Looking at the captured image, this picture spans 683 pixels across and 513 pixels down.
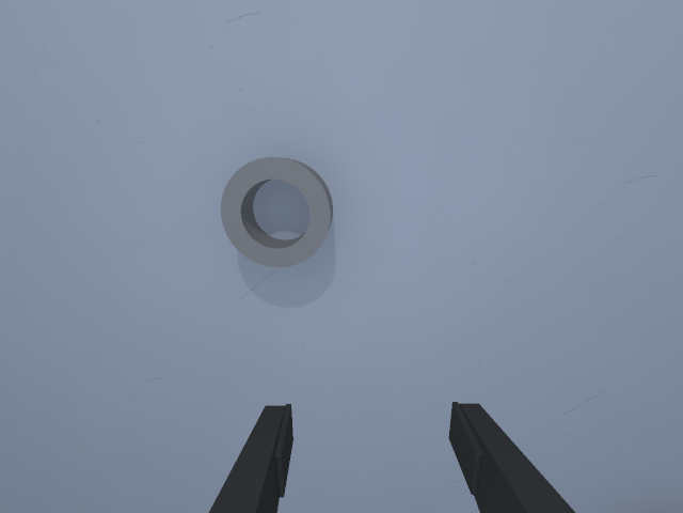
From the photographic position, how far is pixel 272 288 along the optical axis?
0.598ft

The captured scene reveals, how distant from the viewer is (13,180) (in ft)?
0.563

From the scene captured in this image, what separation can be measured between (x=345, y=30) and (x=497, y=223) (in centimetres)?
11.7

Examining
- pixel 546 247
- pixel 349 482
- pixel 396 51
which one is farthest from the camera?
pixel 349 482

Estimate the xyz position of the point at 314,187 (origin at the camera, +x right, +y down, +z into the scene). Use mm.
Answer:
(-12, -31, 148)

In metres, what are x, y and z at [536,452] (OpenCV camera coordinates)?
(0.120, 0.121, 0.204)

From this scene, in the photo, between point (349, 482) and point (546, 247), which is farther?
point (349, 482)

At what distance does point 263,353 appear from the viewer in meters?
0.193

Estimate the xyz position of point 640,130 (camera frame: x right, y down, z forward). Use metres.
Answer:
(0.140, -0.059, 0.154)

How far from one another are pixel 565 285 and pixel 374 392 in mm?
121

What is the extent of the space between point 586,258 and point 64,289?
0.284 metres

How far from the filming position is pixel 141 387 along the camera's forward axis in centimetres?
20.3

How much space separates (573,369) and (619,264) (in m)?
0.063

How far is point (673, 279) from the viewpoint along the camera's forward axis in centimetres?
17.2

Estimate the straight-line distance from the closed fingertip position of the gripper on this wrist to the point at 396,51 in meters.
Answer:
0.151

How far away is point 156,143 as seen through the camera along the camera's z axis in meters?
0.164

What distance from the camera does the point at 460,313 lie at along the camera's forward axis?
0.182 metres

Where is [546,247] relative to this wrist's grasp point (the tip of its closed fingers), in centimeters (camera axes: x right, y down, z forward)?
(9.7, -5.1, 7.6)

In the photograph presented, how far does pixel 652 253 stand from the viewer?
0.556ft

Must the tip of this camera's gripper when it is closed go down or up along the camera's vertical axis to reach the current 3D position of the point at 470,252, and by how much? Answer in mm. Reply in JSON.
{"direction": "up", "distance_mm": 49}

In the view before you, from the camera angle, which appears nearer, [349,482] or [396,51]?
[396,51]

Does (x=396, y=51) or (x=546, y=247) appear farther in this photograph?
(x=546, y=247)

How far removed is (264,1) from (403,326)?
0.562ft

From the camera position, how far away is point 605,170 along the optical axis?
16.0 cm

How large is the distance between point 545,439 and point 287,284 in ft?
0.600

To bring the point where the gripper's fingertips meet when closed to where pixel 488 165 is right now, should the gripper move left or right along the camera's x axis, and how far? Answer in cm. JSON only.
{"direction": "right", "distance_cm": 6.3}

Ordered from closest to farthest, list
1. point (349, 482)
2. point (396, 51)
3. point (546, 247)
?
point (396, 51) → point (546, 247) → point (349, 482)
